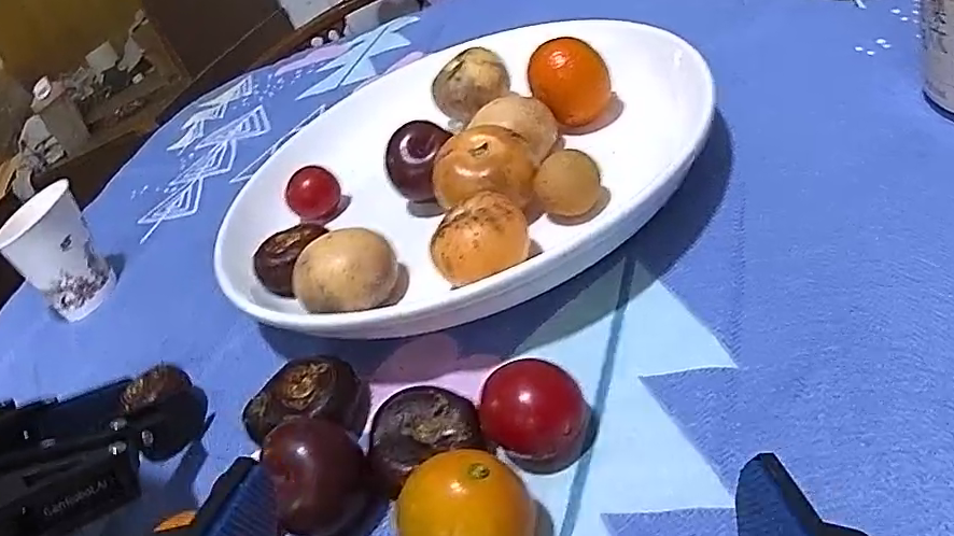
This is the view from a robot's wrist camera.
If a crop mistakenly cut the paper cup located at (47, 239) out of the photo, which half was removed, right or left?
Answer:
left
To slide the paper cup located at (47, 239) away from the large orange located at (567, 74), which way should I push it, right or left, from the camera's view?
Answer:
left
